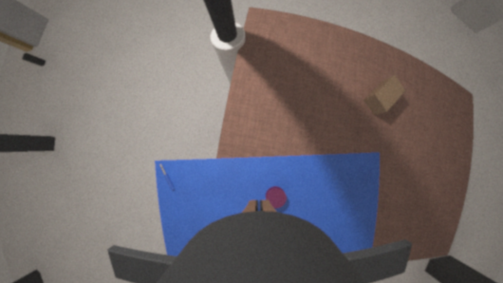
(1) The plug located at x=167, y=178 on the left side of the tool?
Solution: yes
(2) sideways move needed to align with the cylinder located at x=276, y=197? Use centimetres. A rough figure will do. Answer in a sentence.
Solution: Seen from the wrist camera, the cylinder located at x=276, y=197 is offset from the fingertips by 4 cm right.
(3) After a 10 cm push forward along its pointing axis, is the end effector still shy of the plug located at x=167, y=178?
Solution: yes
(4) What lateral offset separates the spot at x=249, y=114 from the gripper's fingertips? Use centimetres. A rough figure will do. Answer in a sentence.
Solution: Measured sideways from the fingers, the position of the spot at x=249, y=114 is 2 cm left.
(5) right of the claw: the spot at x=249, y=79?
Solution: no
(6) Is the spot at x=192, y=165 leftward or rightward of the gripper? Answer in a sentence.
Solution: In the photo, the spot at x=192, y=165 is found to the left of the gripper.
